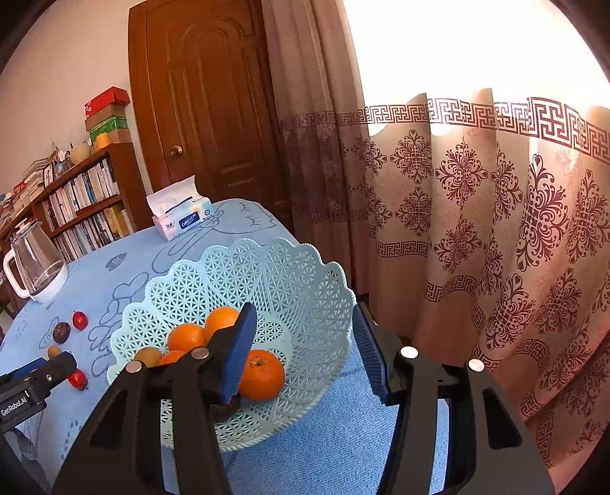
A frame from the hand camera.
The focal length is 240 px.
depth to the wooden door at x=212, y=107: 102.0 cm
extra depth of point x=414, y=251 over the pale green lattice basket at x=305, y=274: 44.6 cm
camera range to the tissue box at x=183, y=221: 44.9 cm
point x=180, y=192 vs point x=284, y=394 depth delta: 32.4 cm
